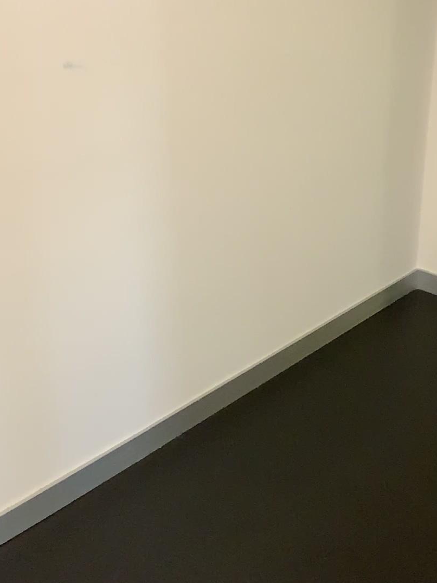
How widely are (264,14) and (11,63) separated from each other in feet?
2.49

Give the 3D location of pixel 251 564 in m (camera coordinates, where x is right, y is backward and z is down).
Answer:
(0.08, -2.01, 0.62)

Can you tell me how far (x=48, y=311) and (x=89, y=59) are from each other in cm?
57

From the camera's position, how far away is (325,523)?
6.95 feet

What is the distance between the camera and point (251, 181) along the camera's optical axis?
2.39m

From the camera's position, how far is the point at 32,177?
6.12ft

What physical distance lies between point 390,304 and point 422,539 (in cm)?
121

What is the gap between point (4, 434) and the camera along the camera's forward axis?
2.02 metres

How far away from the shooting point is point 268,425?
2491 millimetres

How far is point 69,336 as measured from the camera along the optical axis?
2076 millimetres

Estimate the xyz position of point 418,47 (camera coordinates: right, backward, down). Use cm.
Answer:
(66, -279, -80)

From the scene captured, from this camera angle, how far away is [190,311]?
2.37 meters

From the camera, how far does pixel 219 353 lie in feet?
8.23

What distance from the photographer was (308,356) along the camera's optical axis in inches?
111

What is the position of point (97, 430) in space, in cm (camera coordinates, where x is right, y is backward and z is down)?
(-31, -224, 35)

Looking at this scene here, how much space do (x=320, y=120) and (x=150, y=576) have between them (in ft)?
4.43
